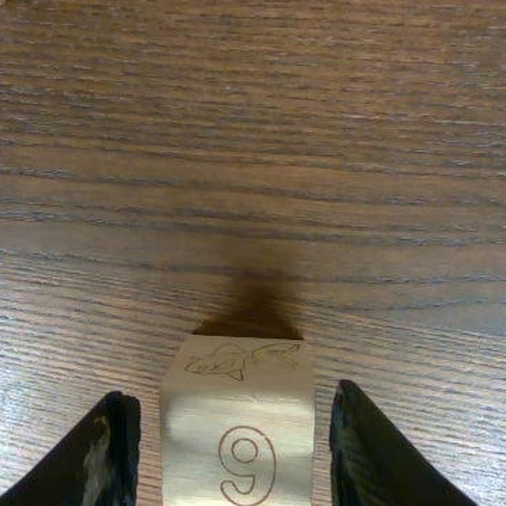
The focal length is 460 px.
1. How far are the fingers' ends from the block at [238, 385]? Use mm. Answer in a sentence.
The straight-line distance between the gripper tips and the block at [238, 385] is 13 mm.
